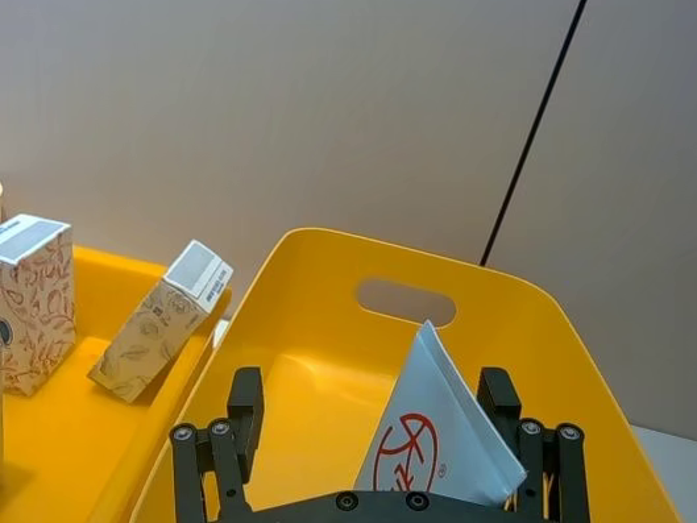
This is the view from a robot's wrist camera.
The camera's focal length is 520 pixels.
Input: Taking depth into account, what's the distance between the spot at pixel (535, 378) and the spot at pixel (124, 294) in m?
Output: Measured in 3D, the distance from the spot at pixel (535, 378) to the spot at pixel (124, 294) is 0.302 m.
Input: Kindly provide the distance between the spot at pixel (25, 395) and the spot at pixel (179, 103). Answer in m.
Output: Measured point to point, the spot at pixel (25, 395) and the spot at pixel (179, 103) are 0.231 m apart.
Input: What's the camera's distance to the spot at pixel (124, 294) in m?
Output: The estimated depth of the spot at pixel (124, 294) from the camera is 0.375 m.
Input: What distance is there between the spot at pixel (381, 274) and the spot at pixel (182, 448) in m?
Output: Measured in 3D, the distance from the spot at pixel (381, 274) to the spot at pixel (182, 448) is 0.272 m.
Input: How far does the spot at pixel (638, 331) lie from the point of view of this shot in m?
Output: The range from the camera to the spot at pixel (638, 331) is 0.425 m.
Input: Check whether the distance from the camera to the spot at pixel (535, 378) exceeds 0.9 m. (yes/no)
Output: No.
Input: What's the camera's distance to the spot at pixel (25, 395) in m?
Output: The spot at pixel (25, 395) appears at a camera distance of 0.326 m.
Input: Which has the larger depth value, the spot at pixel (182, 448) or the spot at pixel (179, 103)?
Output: Comparing the spot at pixel (179, 103) and the spot at pixel (182, 448), the more distant object is the spot at pixel (179, 103).
